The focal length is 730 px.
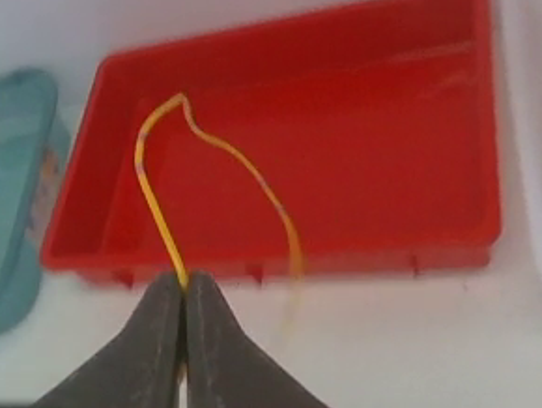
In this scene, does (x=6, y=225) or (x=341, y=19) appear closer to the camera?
(x=341, y=19)

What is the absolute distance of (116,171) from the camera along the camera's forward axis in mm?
848

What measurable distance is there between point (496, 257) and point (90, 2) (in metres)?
0.510

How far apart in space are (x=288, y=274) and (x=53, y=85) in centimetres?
40.5

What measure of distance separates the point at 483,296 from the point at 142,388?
586mm

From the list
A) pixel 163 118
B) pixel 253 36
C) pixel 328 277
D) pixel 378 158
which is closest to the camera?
pixel 328 277

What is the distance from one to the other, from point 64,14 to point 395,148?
1.344 feet

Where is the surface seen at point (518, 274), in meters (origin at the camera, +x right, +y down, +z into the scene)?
(0.207, 0.059, 0.638)

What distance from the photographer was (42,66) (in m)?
0.905

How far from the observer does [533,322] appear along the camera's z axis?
610mm

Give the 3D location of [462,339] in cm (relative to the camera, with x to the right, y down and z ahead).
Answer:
(15.7, 11.1, 62.0)

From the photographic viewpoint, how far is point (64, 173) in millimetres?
851

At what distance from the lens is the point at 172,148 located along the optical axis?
0.851 meters

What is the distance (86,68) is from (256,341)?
433mm

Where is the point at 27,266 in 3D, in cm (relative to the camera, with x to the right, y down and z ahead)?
(-26.6, 6.8, 76.7)

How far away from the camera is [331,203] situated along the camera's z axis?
0.733m

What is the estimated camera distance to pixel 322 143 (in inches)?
30.75

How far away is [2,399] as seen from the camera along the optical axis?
739 mm

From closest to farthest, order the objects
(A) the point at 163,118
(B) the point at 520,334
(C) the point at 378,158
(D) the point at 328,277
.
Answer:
(B) the point at 520,334 < (D) the point at 328,277 < (C) the point at 378,158 < (A) the point at 163,118

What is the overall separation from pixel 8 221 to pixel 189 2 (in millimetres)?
358

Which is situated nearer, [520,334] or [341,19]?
[520,334]

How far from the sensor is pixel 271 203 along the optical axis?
756mm

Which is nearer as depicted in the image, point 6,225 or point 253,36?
point 253,36
